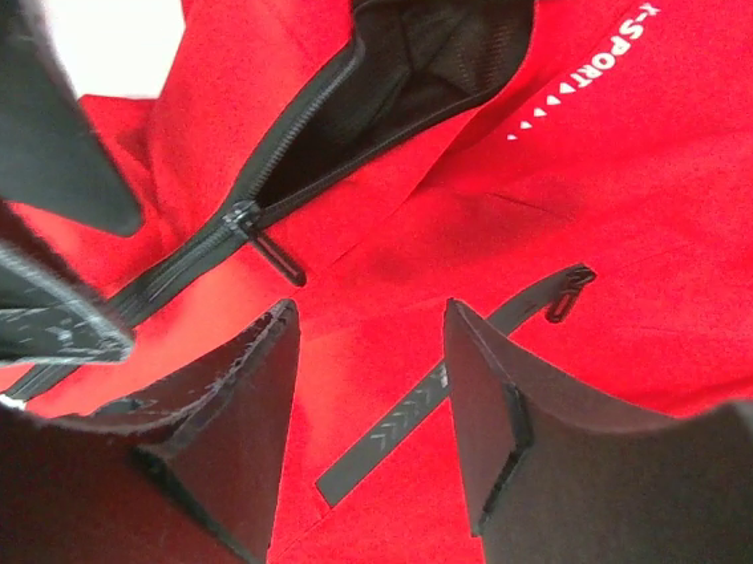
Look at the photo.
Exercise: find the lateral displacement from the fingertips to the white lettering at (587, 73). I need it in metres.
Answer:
right 0.095
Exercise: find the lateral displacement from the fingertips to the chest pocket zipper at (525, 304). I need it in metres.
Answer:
right 0.072
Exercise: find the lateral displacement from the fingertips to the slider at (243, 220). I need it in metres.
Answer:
left 0.042
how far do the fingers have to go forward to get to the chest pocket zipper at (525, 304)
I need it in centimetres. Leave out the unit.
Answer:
5.4
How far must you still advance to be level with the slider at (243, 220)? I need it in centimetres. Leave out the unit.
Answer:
3.2
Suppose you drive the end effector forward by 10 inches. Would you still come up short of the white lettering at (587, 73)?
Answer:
No
